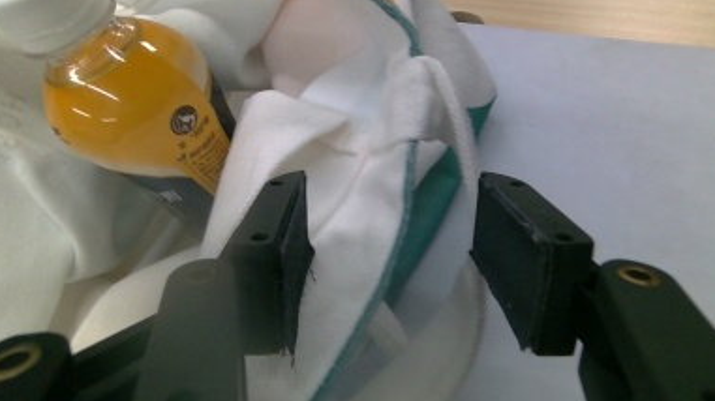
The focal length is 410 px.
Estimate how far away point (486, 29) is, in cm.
30.2
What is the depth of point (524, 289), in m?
0.079
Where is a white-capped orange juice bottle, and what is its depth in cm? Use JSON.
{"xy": [134, 98], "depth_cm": 13.6}
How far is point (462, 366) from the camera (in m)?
0.183
